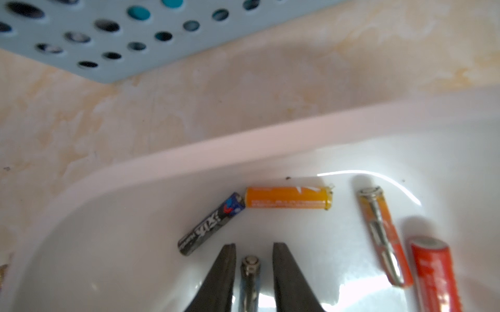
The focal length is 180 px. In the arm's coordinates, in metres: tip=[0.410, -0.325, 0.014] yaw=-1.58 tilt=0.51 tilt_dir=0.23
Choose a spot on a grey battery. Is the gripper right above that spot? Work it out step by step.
Grey battery: pixel (250, 262)
Going straight down, the gripper lands at: (254, 248)
Error right in the image ≈ -0.002 m
Error up in the image ≈ -0.005 m
Image right, in the arm's axes = (cos(yaw), sin(yaw)) = (cos(-1.58), sin(-1.58)) = (-0.009, -1.000)
Image up, in the arm's axes = (-sin(yaw), cos(yaw)) = (1.000, -0.009)
Move = error right × image right + error up × image up = -0.002 × (-0.009, -1.000) + (-0.005) × (1.000, -0.009) = (-0.005, 0.002) m
Target = tip + move = (0.410, -0.325) + (-0.005, 0.002) = (0.405, -0.323) m
Length of the move = √((-0.005)² + 0.002²) = 0.005 m
Lined up (within 0.02 m)? 0.005 < 0.02, so yes
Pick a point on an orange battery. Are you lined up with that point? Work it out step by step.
Orange battery: pixel (301, 197)
Going straight down, the gripper lands at: (254, 248)
Error right in the image ≈ 0.025 m
Error up in the image ≈ 0.030 m
Image right, in the arm's axes = (cos(yaw), sin(yaw)) = (cos(-1.58), sin(-1.58)) = (-0.009, -1.000)
Image up, in the arm's axes = (-sin(yaw), cos(yaw)) = (1.000, -0.009)
Move = error right × image right + error up × image up = 0.025 × (-0.009, -1.000) + 0.030 × (1.000, -0.009) = (0.030, -0.025) m
Target = tip + move = (0.410, -0.325) + (0.030, -0.025) = (0.440, -0.350) m
Length of the move = √(0.030² + (-0.025)²) = 0.039 m
Lined up (within 0.02 m)? 0.039 ≥ 0.02, so no
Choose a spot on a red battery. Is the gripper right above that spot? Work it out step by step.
Red battery: pixel (438, 291)
Going straight down, the gripper lands at: (254, 248)
Error right in the image ≈ 0.086 m
Error up in the image ≈ -0.009 m
Image right, in the arm's axes = (cos(yaw), sin(yaw)) = (cos(-1.58), sin(-1.58)) = (-0.009, -1.000)
Image up, in the arm's axes = (-sin(yaw), cos(yaw)) = (1.000, -0.009)
Move = error right × image right + error up × image up = 0.086 × (-0.009, -1.000) + (-0.009) × (1.000, -0.009) = (-0.010, -0.086) m
Target = tip + move = (0.410, -0.325) + (-0.010, -0.086) = (0.400, -0.411) m
Length of the move = √((-0.010)² + (-0.086)²) = 0.087 m
Lined up (within 0.02 m)? 0.087 ≥ 0.02, so no
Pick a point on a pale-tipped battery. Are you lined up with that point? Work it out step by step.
Pale-tipped battery: pixel (230, 208)
Going straight down, the gripper lands at: (254, 248)
Error right in the image ≈ -0.012 m
Error up in the image ≈ 0.023 m
Image right, in the arm's axes = (cos(yaw), sin(yaw)) = (cos(-1.58), sin(-1.58)) = (-0.009, -1.000)
Image up, in the arm's axes = (-sin(yaw), cos(yaw)) = (1.000, -0.009)
Move = error right × image right + error up × image up = -0.012 × (-0.009, -1.000) + 0.023 × (1.000, -0.009) = (0.023, 0.012) m
Target = tip + move = (0.410, -0.325) + (0.023, 0.012) = (0.433, -0.313) m
Length of the move = √(0.023² + 0.012²) = 0.026 m
Lined up (within 0.02 m)? 0.026 ≥ 0.02, so no
